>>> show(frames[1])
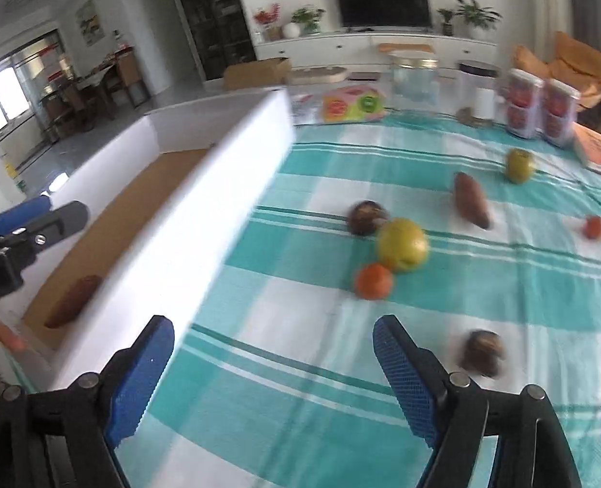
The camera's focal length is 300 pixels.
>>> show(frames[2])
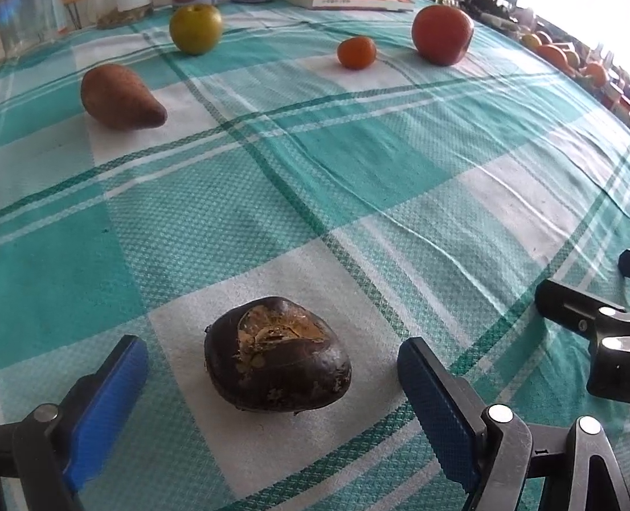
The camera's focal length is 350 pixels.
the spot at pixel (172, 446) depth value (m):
0.093
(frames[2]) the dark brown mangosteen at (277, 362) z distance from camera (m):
0.087
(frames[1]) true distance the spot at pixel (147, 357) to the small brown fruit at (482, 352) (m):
0.210
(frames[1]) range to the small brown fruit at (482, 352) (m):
0.176
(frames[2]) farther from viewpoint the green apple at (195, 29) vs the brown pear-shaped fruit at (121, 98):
green apple
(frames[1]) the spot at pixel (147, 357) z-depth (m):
0.084
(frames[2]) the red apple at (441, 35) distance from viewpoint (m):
0.278
